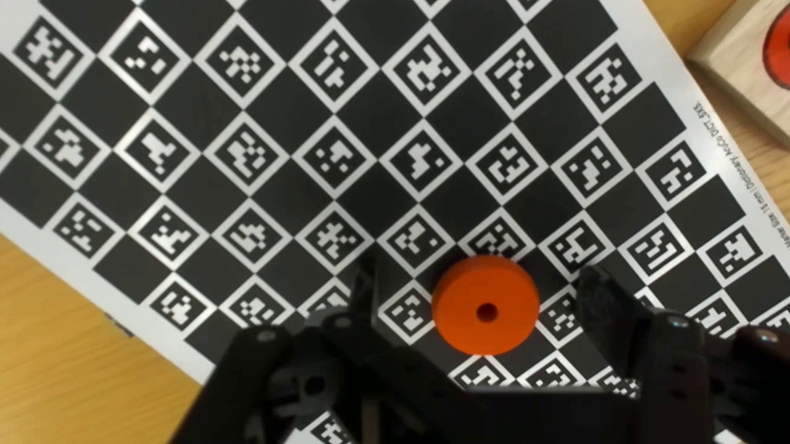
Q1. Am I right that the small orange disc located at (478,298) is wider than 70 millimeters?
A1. no

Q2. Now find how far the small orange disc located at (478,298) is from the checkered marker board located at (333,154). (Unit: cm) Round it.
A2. around 7 centimeters

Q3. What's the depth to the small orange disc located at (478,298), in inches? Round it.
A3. around 6 inches

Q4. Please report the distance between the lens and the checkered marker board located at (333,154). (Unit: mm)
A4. around 146 millimeters

